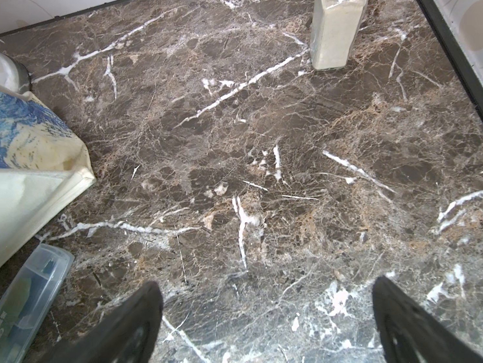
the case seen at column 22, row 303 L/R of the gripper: left
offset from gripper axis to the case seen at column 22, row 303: left by 10in; down by 5in
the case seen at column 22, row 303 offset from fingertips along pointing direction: 3in
